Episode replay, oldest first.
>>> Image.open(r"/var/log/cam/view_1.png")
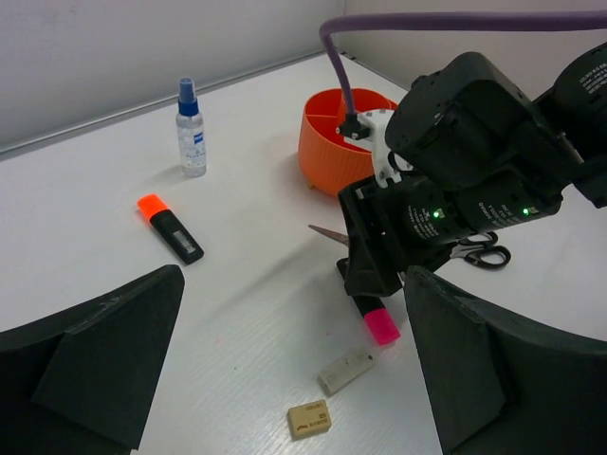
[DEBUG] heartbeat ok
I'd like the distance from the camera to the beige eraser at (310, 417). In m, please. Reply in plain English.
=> Approximately 0.307 metres.
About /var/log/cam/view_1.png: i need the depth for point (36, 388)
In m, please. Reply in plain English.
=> It's roughly 0.070 metres from the lens.
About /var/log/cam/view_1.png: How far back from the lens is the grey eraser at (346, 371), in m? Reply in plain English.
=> Roughly 0.338 metres from the viewpoint.
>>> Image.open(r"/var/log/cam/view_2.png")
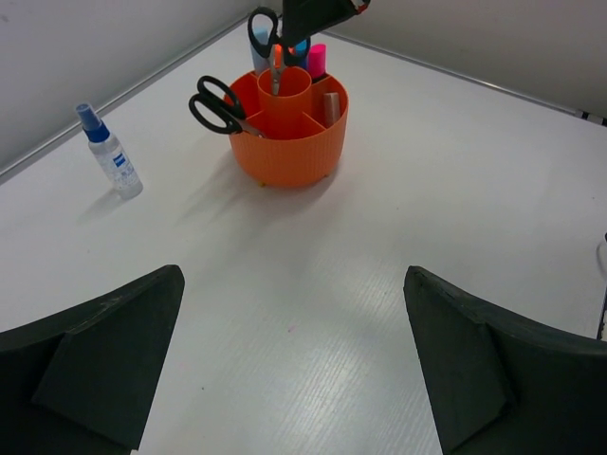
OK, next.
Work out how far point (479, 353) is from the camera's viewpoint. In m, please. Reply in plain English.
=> Close to 0.086 metres.
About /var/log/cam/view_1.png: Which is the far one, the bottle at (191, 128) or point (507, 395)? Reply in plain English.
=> The bottle at (191, 128), it's more distant.
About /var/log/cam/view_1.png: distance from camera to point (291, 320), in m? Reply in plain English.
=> 0.374 metres or so.
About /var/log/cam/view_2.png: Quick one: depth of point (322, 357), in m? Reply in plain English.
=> It's 0.355 metres away.
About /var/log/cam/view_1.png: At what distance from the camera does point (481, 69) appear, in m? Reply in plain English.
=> Around 0.192 metres.
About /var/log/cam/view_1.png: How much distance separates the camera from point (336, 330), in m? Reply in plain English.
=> 0.375 metres or so.
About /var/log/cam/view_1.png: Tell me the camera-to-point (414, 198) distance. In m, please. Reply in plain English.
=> About 0.290 metres.
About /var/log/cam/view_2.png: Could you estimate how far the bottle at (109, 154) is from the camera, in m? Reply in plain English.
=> 0.414 metres or so.
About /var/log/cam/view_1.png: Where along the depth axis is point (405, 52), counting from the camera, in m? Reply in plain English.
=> I'd say 0.797 metres.
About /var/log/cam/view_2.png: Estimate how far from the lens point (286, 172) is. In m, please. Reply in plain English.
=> Estimated at 0.432 metres.
